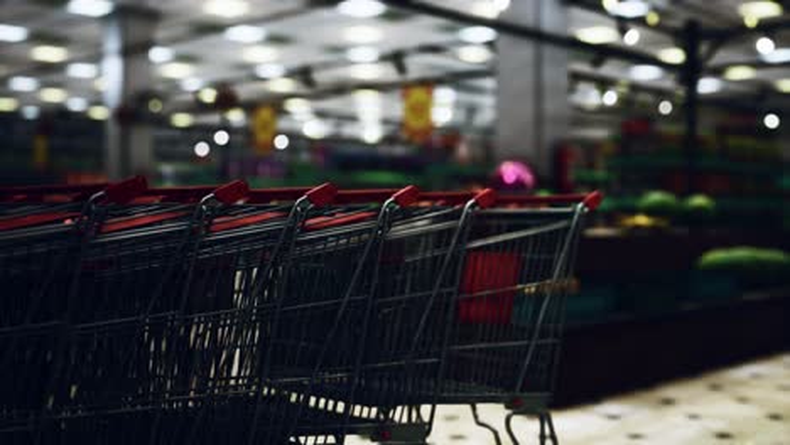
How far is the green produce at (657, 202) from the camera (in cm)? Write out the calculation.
Edge pixels: (637, 202), (678, 202)
Actual span ≈ 36.8 cm
Span in the image = 678 - 637 = 41 px
Focal length ≈ 850 px
Depth = focal length · actual span / span in the image = 850 · 36.8 / 41 = 762.9 cm
